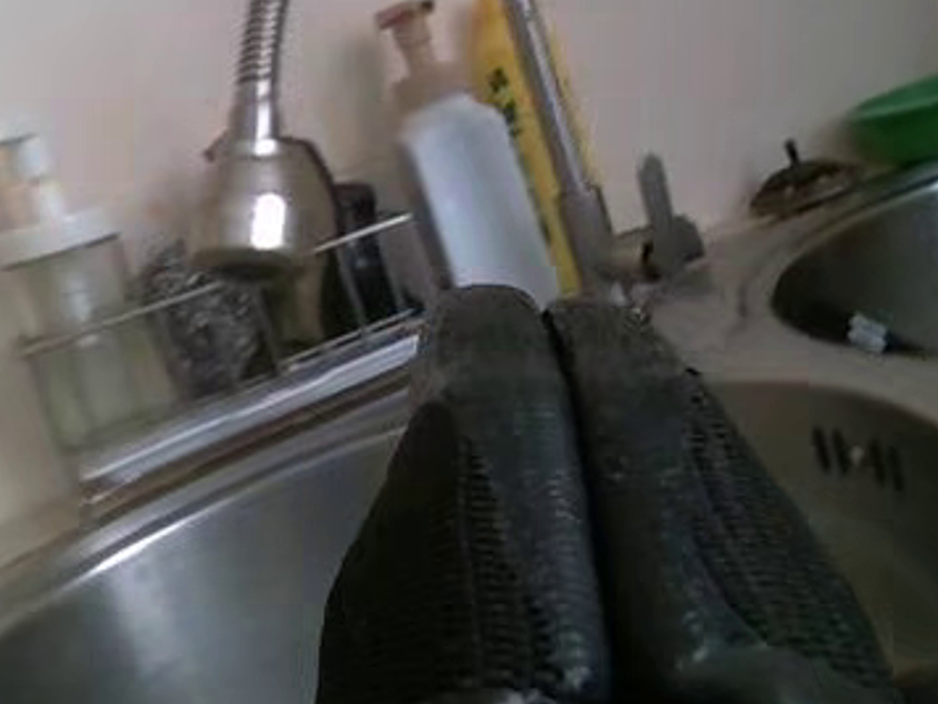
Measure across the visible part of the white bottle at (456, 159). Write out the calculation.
Physical size ≈ 5.7 cm
Endpoints: (406, 177), (510, 140)
Size in the image = √((510 - 406)² + (177 - 140)²) = 110 px
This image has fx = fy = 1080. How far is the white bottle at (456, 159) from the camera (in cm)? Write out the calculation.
Depth = focal length × physical size / size in the image = 1080 × 5.7 / 110 = 56.0 cm
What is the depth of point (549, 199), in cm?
57.9
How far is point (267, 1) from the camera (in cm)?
36.8
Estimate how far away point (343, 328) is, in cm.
52.7
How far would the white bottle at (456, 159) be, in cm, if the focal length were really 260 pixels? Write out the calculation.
Depth = focal length × physical size / size in the image = 260 × 5.7 / 110 = 13.5 cm
